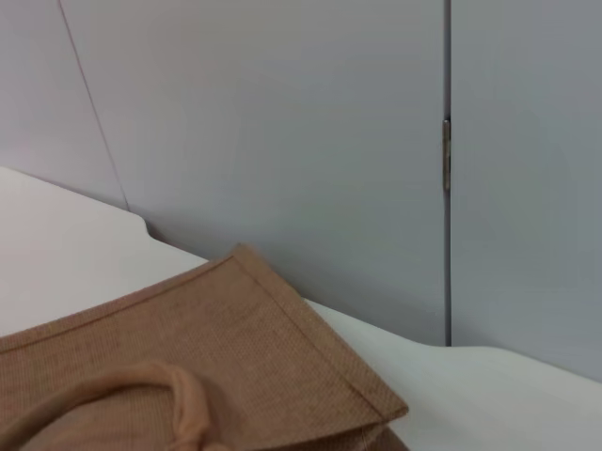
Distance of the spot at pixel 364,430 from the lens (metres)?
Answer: Estimated at 0.358m.
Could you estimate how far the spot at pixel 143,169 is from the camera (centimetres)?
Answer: Its depth is about 59.7cm.
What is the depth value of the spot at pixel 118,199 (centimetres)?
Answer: Around 66.2cm.
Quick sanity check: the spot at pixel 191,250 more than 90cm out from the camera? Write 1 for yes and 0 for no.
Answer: 0
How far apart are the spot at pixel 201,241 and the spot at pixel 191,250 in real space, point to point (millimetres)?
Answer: It's about 27mm.
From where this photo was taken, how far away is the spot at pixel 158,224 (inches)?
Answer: Roughly 25.1in.
